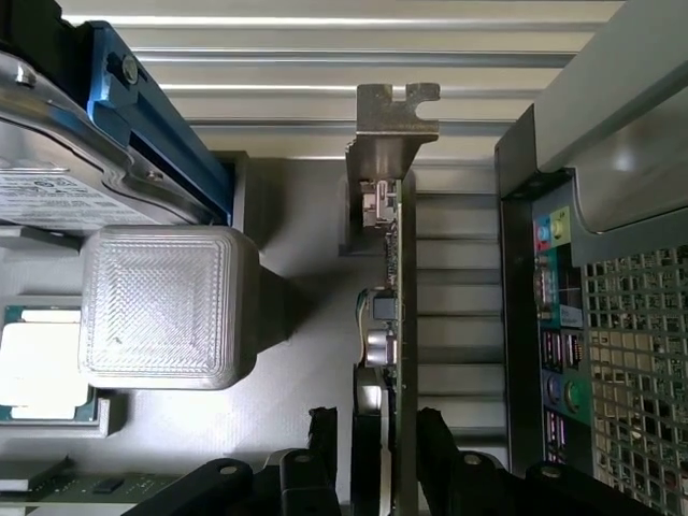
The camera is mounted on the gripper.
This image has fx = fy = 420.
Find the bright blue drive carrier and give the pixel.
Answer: (162, 117)
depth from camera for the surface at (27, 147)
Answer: The surface at (27, 147) appears at a camera distance of 3.9 in.
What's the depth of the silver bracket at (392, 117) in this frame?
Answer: The distance between the lens and the silver bracket at (392, 117) is 3.8 in.
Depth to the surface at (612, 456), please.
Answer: From where the picture was taken, the surface at (612, 456) is about 5.7 in away.
